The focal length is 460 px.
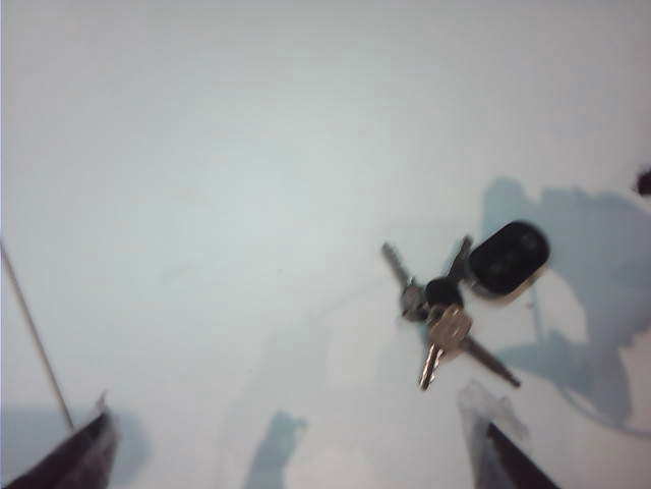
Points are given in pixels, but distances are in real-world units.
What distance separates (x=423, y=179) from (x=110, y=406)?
23.8 centimetres

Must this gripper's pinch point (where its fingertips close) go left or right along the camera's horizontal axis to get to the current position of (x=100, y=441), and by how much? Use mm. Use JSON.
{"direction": "left", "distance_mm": 34}

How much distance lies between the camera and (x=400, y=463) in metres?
0.24

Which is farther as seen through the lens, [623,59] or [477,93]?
[623,59]

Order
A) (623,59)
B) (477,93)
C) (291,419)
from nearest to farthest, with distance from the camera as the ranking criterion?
(291,419), (477,93), (623,59)

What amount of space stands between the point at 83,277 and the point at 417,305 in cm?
18.4

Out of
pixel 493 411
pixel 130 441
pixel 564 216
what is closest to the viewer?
pixel 130 441

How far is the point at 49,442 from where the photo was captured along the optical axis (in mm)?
206

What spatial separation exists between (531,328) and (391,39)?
262 mm

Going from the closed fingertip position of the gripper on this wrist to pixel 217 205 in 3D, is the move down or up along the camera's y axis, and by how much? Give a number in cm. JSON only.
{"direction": "up", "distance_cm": 6.3}

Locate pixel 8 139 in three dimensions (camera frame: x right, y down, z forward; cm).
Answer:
(-18.9, -6.2, 26.8)

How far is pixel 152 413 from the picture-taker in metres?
0.22

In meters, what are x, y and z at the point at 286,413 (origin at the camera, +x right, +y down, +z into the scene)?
(-0.024, 0.085, 0.236)

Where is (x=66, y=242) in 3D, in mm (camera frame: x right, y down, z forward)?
(-143, -1, 248)

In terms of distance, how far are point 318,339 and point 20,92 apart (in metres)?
0.24

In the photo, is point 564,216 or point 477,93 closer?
point 564,216

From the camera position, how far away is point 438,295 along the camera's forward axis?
0.28 m

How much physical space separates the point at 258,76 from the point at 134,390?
0.23 m

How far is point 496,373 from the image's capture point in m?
0.27

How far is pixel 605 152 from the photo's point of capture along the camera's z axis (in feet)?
1.30

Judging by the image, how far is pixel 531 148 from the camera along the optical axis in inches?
14.76

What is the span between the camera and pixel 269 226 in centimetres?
28.3

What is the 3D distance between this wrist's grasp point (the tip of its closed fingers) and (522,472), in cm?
4.4

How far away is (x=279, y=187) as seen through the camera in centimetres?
29.8

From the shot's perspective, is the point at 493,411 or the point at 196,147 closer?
the point at 493,411

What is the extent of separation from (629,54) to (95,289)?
1.778 ft

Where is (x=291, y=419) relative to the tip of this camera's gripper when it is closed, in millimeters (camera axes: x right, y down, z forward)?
(-12, 50, 140)
